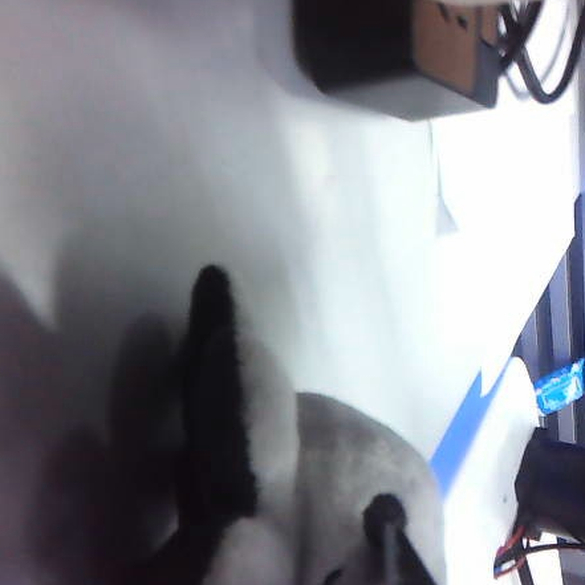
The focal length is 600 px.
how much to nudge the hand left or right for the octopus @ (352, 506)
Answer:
10 mm right.
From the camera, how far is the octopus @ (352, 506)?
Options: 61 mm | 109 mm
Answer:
109 mm
